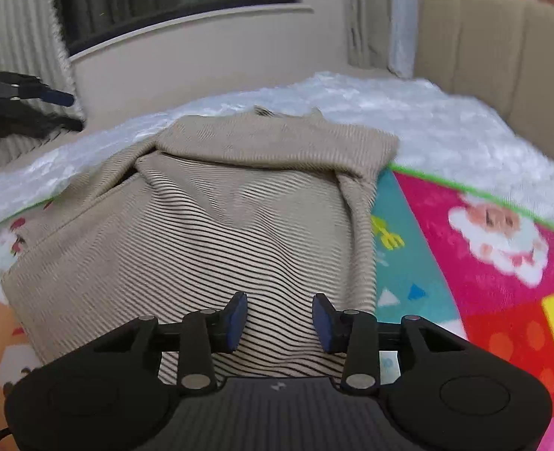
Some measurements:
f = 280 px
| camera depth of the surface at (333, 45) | 52.2 in |
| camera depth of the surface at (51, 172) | 16.6 in |
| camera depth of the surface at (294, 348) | 5.7 in |
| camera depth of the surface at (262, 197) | 9.1 in |
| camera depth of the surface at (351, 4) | 43.5 in |
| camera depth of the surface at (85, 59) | 39.0 in |
